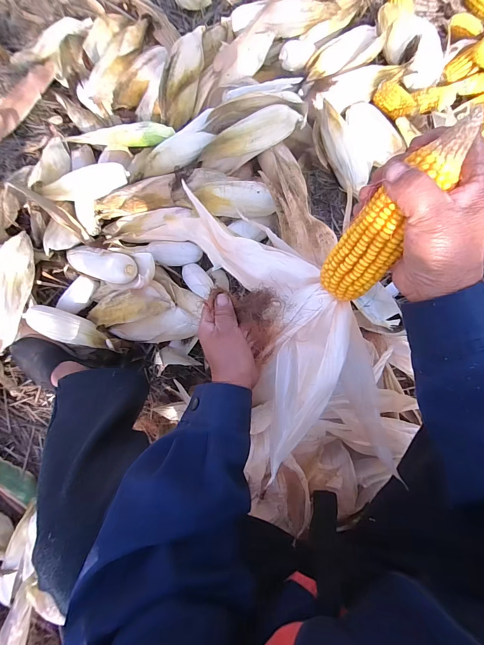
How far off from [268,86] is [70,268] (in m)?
0.55

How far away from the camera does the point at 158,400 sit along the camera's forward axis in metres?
0.65

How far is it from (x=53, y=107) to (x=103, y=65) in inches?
7.87

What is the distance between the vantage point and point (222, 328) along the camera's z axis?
1.105ft

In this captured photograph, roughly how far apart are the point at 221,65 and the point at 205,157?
18.4 cm

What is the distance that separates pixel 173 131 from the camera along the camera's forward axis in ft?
1.95

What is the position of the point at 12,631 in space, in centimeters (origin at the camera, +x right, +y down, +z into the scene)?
(-40.4, 54.4, 53.6)

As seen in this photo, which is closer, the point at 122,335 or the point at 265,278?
the point at 265,278

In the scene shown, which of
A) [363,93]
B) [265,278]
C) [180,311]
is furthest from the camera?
[363,93]

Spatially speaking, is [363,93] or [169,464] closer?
[169,464]

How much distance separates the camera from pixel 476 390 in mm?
231

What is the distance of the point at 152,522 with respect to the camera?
0.862 ft

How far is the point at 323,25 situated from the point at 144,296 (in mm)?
727

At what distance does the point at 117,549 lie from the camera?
25.5 cm

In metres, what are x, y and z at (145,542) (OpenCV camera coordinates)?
(-0.081, 0.186, 0.257)

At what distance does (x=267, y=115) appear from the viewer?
556mm

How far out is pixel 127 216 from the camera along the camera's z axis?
0.61 m

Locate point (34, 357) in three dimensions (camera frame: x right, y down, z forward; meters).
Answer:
(-0.400, 0.068, 0.585)

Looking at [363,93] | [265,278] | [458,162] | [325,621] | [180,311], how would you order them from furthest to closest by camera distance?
[363,93] > [180,311] > [265,278] > [325,621] > [458,162]

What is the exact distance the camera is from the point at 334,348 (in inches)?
11.28

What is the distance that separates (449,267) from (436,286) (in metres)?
0.02

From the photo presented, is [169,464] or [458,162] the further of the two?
[169,464]

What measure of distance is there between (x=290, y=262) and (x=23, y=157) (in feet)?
2.49
